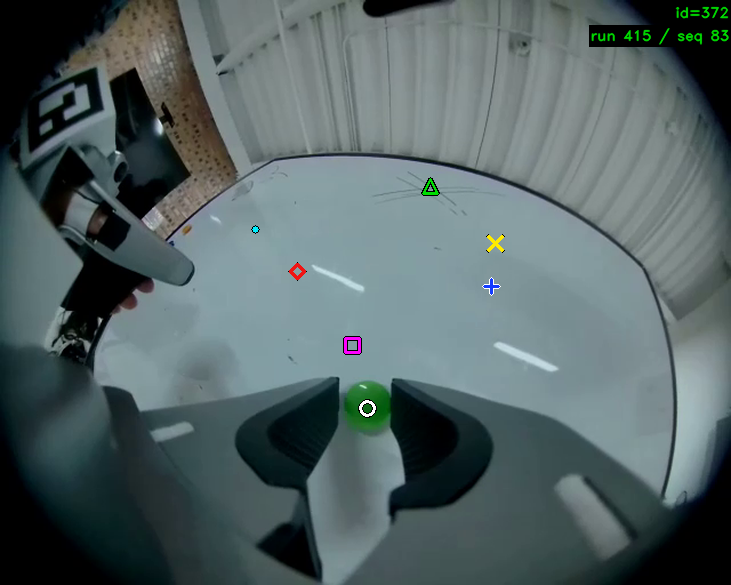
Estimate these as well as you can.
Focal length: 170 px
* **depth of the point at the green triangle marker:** 0.259 m.
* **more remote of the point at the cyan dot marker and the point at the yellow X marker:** The point at the cyan dot marker.
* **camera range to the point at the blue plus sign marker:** 0.144 m.
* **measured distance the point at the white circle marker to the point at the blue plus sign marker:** 0.151 m.
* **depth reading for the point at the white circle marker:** 0.100 m.
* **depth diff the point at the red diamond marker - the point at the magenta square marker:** 0.049 m.
